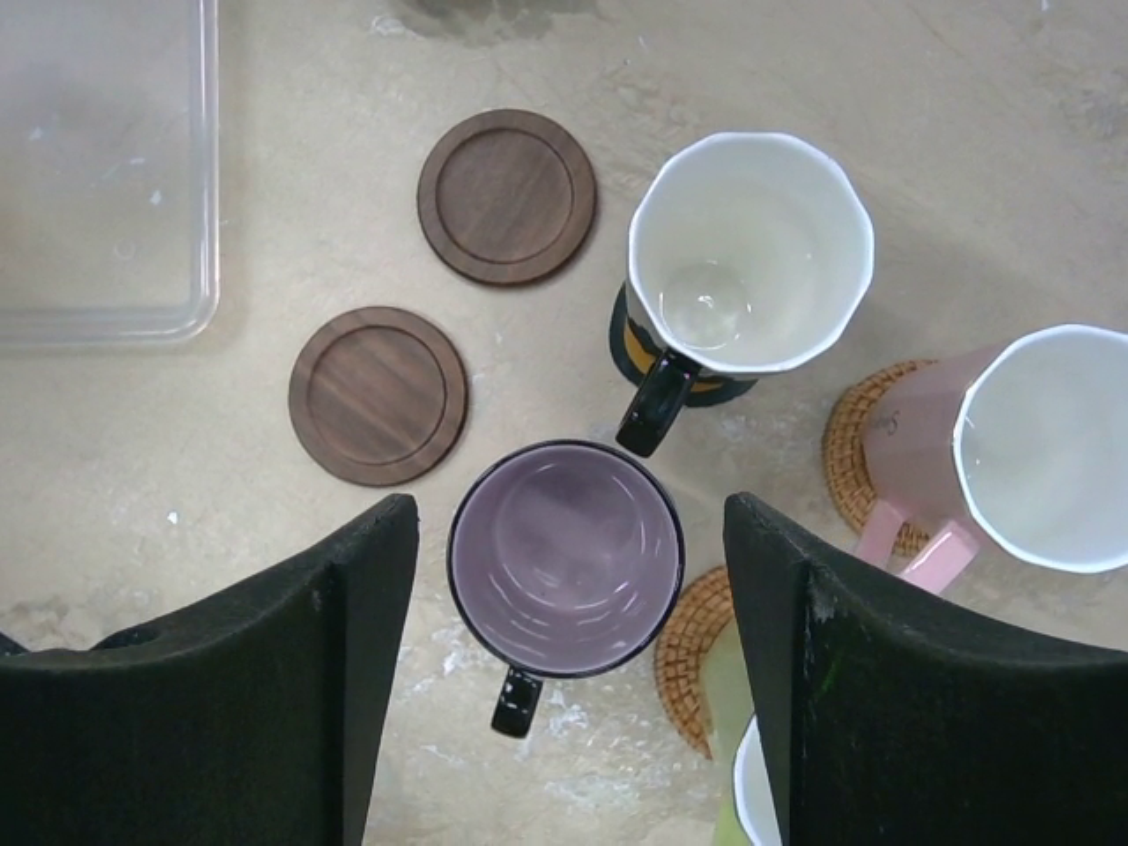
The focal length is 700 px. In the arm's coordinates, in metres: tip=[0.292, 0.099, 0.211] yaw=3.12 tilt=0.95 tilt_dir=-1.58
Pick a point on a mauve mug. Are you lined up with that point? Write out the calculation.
Mauve mug: at (564, 556)
Going straight down, the gripper lands at: (579, 489)
Gap right in the picture ≈ -0.006 m
Gap up in the picture ≈ -0.028 m
Picture right, in the arm's axes = (cos(yaw), sin(yaw)) = (cos(3.12), sin(3.12)) = (-1.000, 0.022)
Picture up, in the arm's axes = (-sin(yaw), cos(yaw)) = (-0.022, -1.000)
Move = gap right × picture right + gap up × picture up = -0.006 × (-1.000, 0.022) + (-0.028) × (-0.022, -1.000) = (0.007, 0.028) m
Goal = tip + move = (0.292, 0.099) + (0.007, 0.028) = (0.299, 0.127) m
Length of the move = √(0.007² + 0.028²) = 0.029 m
Lined up (within 0.02 m)? 0.029 ≥ 0.02, so no
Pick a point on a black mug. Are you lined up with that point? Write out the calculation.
Black mug: at (749, 251)
Going straight down, the gripper lands at: (579, 489)
Gap right in the picture ≈ 0.077 m
Gap up in the picture ≈ 0.106 m
Picture right, in the arm's axes = (cos(yaw), sin(yaw)) = (cos(3.12), sin(3.12)) = (-1.000, 0.022)
Picture up, in the arm's axes = (-sin(yaw), cos(yaw)) = (-0.022, -1.000)
Move = gap right × picture right + gap up × picture up = 0.077 × (-1.000, 0.022) + 0.106 × (-0.022, -1.000) = (-0.079, -0.104) m
Goal = tip + move = (0.292, 0.099) + (-0.079, -0.104) = (0.213, -0.005) m
Length of the move = √((-0.079)² + (-0.104)²) = 0.131 m
Lined up (within 0.02 m)? 0.131 ≥ 0.02, so no
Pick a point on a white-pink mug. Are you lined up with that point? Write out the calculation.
White-pink mug: at (1040, 450)
Going straight down, the gripper lands at: (579, 489)
Gap right in the picture ≈ 0.197 m
Gap up in the picture ≈ 0.016 m
Picture right, in the arm's axes = (cos(yaw), sin(yaw)) = (cos(3.12), sin(3.12)) = (-1.000, 0.022)
Picture up, in the arm's axes = (-sin(yaw), cos(yaw)) = (-0.022, -1.000)
Move = gap right × picture right + gap up × picture up = 0.197 × (-1.000, 0.022) + 0.016 × (-0.022, -1.000) = (-0.197, -0.012) m
Goal = tip + move = (0.292, 0.099) + (-0.197, -0.012) = (0.095, 0.087) m
Length of the move = √((-0.197)² + (-0.012)²) = 0.197 m
Lined up (within 0.02 m)? 0.197 ≥ 0.02, so no
